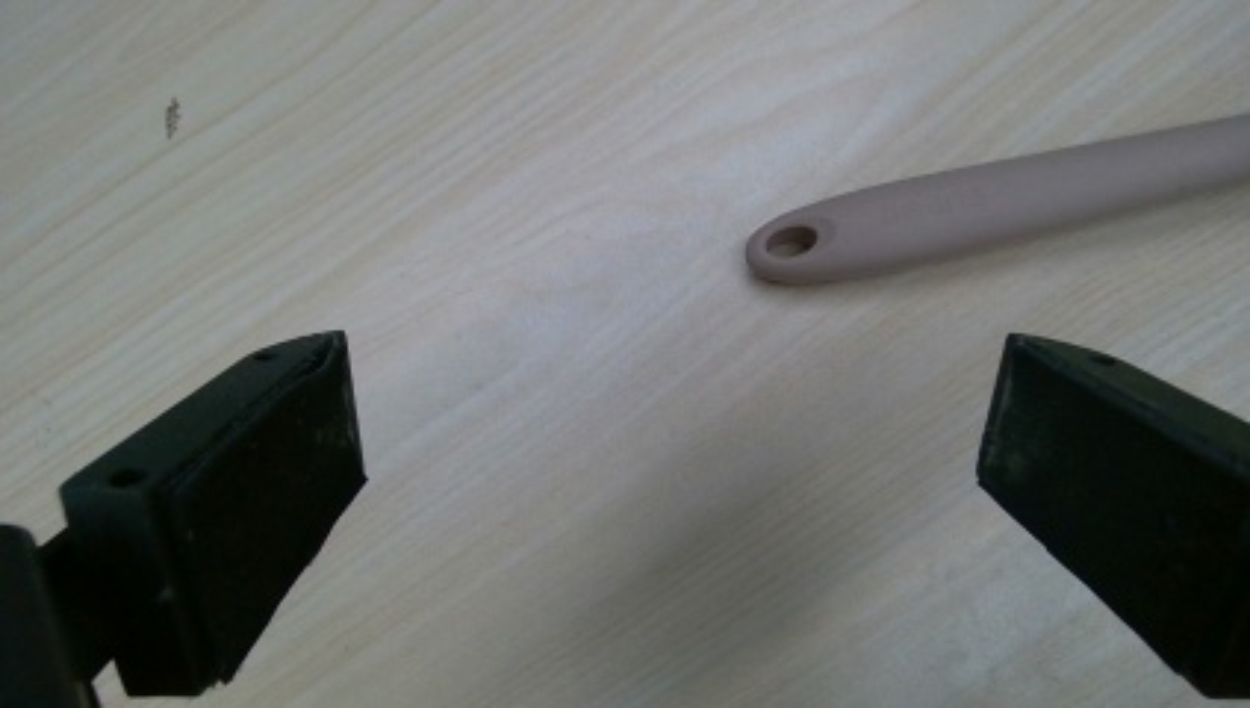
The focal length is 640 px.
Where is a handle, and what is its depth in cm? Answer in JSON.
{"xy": [897, 225], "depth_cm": 16.0}
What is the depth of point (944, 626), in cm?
14.6
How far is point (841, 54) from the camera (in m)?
0.183
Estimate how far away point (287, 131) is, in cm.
21.3
